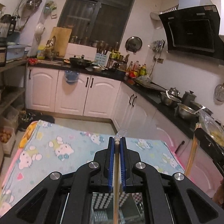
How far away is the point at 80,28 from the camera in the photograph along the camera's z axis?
5.630 feet

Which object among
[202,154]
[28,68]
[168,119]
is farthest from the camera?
[28,68]

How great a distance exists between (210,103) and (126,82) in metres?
0.984

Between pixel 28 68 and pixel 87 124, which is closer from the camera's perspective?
pixel 28 68

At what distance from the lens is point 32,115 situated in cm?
139.0

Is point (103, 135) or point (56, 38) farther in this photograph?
point (56, 38)

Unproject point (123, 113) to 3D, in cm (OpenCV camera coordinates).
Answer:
(13.6, 1.8, 148.4)

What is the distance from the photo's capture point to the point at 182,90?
4.181ft

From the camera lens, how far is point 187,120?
68.0 centimetres

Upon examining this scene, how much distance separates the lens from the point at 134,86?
49.95 inches

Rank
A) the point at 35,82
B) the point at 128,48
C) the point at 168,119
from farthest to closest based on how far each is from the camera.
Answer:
the point at 128,48, the point at 35,82, the point at 168,119

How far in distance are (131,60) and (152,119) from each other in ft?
4.729

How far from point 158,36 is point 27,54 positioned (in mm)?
2072

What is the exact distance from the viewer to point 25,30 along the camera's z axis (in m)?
1.101

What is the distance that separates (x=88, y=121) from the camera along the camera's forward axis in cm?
177.9

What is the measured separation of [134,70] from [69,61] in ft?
3.199

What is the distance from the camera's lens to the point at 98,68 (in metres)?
1.734

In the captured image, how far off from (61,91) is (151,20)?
198.3 centimetres

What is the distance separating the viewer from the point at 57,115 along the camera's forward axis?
1.604m

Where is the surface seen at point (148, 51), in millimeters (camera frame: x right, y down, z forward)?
(651, -1107, 1995)

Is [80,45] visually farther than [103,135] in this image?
Yes

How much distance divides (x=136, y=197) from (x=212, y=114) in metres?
1.095

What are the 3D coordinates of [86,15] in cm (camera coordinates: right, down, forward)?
(-46.0, -167.5, 164.2)
